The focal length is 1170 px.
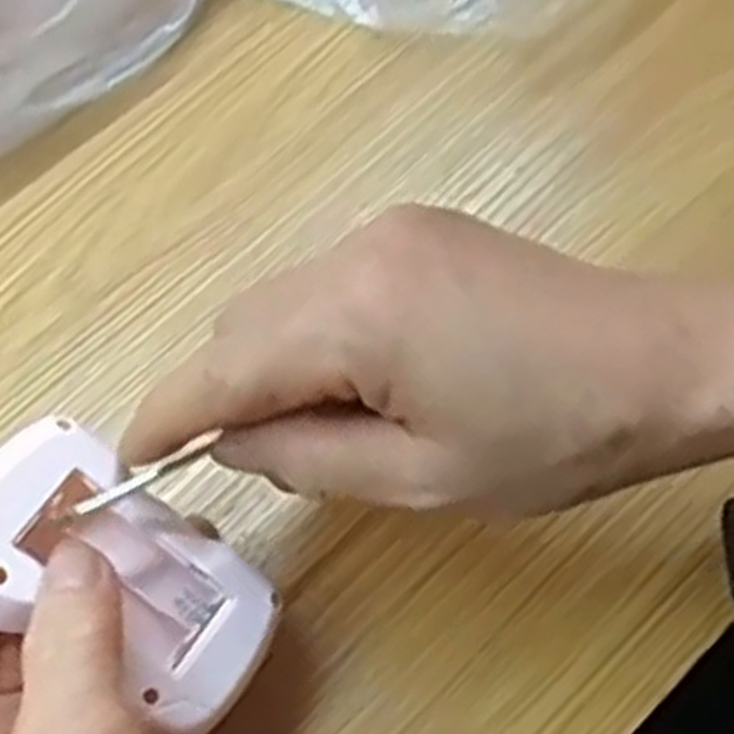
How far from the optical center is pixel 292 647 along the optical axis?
1.114 feet

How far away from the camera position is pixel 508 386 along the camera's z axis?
250 millimetres

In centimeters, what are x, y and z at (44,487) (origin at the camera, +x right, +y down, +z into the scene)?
(-8.1, 3.0, 28.9)

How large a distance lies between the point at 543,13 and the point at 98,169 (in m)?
0.164

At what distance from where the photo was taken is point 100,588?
0.275m

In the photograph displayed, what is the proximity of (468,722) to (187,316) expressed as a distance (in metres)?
0.160

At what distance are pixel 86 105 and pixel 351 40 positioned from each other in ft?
0.324

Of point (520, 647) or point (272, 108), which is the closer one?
point (520, 647)

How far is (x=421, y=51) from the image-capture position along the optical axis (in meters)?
0.432

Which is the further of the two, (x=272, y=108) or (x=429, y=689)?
(x=272, y=108)

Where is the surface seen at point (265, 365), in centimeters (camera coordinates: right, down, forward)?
(-2.2, 0.0, 25.9)

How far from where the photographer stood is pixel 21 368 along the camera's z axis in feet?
1.248

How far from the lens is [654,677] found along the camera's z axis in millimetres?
333

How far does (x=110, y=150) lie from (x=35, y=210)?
0.112ft

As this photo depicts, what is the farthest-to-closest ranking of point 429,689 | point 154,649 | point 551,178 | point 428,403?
point 551,178 > point 429,689 > point 154,649 > point 428,403

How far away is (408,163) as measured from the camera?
41.4 cm

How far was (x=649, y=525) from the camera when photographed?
1.107 feet

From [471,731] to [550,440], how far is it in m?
0.116

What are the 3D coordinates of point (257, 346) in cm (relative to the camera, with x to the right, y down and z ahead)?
(-2.5, -0.5, 26.2)

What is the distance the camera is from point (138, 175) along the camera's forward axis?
0.408 metres

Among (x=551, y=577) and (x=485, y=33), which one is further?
(x=485, y=33)

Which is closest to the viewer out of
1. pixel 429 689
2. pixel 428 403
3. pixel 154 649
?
pixel 428 403

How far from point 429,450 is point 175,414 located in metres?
0.061
